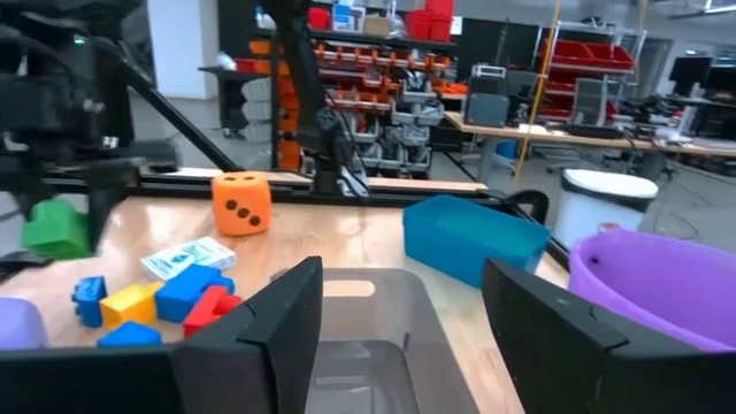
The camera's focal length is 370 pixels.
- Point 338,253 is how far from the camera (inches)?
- Depth: 21.3 inches.
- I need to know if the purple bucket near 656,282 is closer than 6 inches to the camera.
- No
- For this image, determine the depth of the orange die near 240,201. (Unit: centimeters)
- The camera is 54.3 centimeters from the orange die near 240,201.
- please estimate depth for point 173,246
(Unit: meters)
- Point 173,246 sits about 0.517 meters away.
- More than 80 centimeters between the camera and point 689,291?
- No
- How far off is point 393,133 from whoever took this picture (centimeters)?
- It's about 229.6 centimeters away.
